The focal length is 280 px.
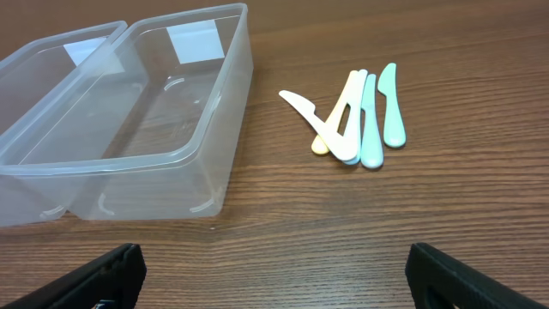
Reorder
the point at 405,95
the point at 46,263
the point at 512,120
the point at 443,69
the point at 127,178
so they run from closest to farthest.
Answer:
1. the point at 127,178
2. the point at 46,263
3. the point at 512,120
4. the point at 405,95
5. the point at 443,69

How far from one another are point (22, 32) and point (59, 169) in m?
0.605

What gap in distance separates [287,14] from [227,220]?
50.6 centimetres

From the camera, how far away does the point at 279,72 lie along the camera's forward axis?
0.448m

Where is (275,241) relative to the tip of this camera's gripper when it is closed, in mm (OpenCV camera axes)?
(4, 43, 150)

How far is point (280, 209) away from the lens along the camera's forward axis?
26.8 centimetres

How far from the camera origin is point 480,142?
27.9cm

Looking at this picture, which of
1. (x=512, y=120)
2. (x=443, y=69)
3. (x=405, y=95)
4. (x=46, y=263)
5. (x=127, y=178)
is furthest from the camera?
(x=443, y=69)

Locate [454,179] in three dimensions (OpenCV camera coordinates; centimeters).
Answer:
(16.9, 2.4, 25.6)

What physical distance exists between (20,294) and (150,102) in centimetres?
29.3

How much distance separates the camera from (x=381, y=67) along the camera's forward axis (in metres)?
0.406

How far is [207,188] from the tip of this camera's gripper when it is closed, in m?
0.152

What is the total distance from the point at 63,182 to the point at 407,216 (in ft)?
0.955

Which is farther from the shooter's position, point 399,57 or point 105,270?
point 399,57

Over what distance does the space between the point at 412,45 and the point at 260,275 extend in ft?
1.341

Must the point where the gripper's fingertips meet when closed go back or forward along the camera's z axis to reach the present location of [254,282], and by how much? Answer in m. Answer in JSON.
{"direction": "forward", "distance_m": 0.129}

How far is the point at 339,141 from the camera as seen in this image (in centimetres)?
29.2

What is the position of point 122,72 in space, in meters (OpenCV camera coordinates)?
(-0.216, -0.117, 0.399)

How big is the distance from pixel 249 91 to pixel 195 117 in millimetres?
90

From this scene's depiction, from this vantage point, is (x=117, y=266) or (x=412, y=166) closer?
(x=117, y=266)

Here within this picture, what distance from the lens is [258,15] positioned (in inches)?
24.20

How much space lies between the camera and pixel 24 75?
1.424 feet

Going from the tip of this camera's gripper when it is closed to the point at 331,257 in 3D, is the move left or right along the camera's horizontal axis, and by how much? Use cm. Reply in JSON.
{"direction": "right", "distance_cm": 4.9}

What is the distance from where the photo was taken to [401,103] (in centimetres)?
34.3

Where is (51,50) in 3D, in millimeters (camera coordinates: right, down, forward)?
(-373, -174, 465)

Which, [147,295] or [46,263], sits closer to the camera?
[147,295]

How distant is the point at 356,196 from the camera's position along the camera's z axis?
26.2cm
